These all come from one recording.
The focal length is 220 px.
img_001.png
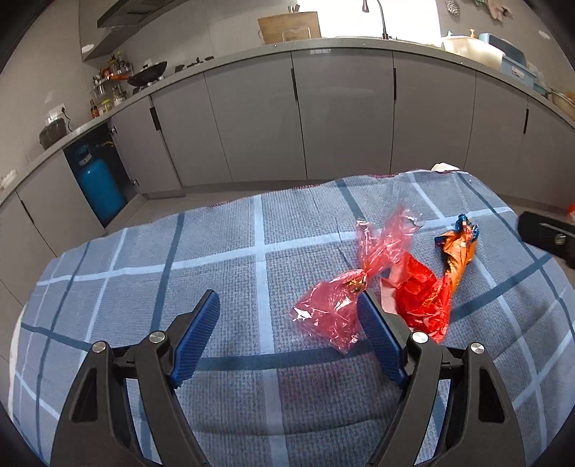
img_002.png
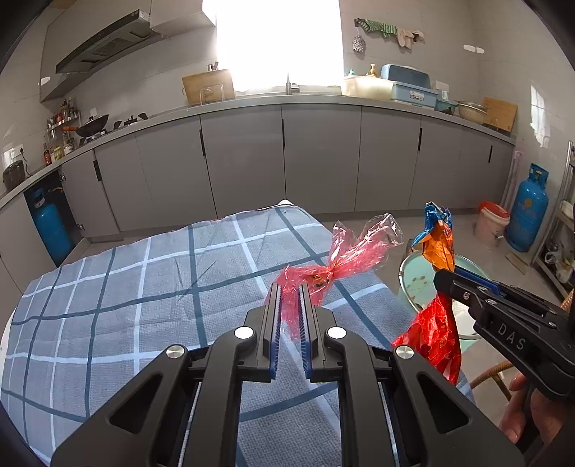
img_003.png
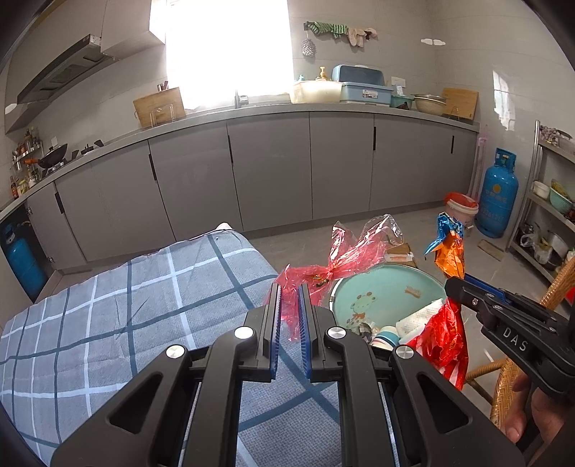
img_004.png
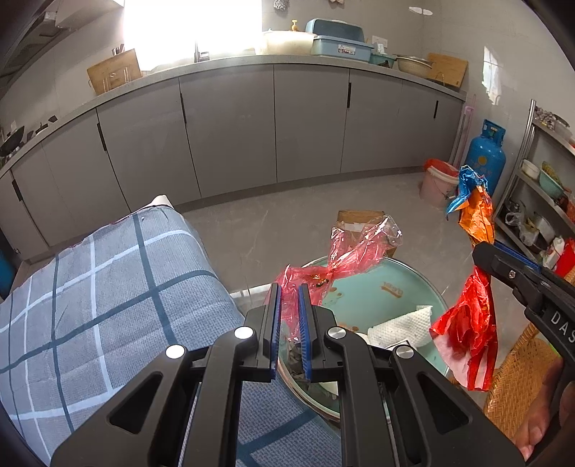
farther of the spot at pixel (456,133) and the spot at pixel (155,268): spot at pixel (456,133)
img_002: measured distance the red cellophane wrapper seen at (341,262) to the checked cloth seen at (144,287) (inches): 13
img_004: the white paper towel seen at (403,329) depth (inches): 10
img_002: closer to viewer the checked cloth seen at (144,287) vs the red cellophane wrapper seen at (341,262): red cellophane wrapper
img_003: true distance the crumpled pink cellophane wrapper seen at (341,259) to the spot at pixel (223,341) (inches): 4
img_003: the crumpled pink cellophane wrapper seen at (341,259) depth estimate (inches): 6
